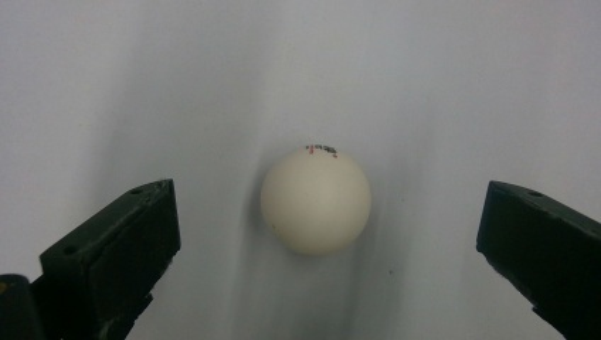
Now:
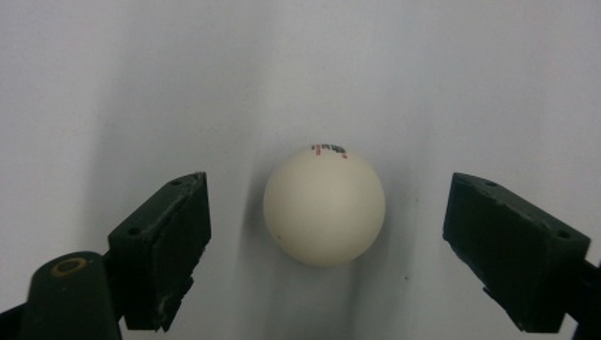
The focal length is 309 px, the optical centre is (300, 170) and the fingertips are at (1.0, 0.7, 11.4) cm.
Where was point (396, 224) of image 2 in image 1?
[382, 222]
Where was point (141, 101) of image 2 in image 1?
[146, 101]
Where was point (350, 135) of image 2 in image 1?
[346, 135]
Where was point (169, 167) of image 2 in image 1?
[172, 164]
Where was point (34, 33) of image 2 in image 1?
[44, 35]
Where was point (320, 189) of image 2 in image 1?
[311, 185]
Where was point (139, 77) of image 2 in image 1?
[145, 79]
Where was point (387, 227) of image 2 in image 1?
[374, 224]
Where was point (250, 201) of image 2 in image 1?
[249, 195]
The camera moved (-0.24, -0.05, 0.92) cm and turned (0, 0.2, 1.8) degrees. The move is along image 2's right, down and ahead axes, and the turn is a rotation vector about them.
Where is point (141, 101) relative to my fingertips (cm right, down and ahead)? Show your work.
Match in image 1: (146, 101)
Lens distortion: small
Corrected for the turn = (146, 101) rotated by (0, -0.2, -1.8) degrees = (143, 106)
Parallax in y = 106 - 101 = 5 px, too small to triangulate
Estimated depth ≈ 13.6 cm
Right of the camera = (x - centre x) × depth / focal length = (141 - 300) × 13.6 / 309 = -7.0 cm
Down from the camera = (y - centre y) × depth / focal length = (101 - 170) × 13.6 / 309 = -3.0 cm
Offset = (right, down, depth) - fingertips = (-7.0, -3.0, 13.6) - (1.0, 0.7, 11.4) = (-8.0, -3.7, 2.2) cm
Between the fingers? no
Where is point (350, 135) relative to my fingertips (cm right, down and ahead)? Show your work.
Match in image 1: (346, 135)
Lens distortion: small
Corrected for the turn = (346, 135) rotated by (0, -0.2, -1.8) degrees = (344, 134)
Parallax in x = 344 - 350 = -6 px, too small to triangulate
Estimated depth ≈ 12.9 cm
Right of the camera = (x - centre x) × depth / focal length = (350 - 300) × 12.9 / 309 = 2.1 cm
Down from the camera = (y - centre y) × depth / focal length = (135 - 170) × 12.9 / 309 = -1.5 cm
Offset = (right, down, depth) - fingertips = (2.1, -1.5, 12.9) - (1.0, 0.7, 11.4) = (1.1, -2.2, 1.5) cm
Between the fingers? no
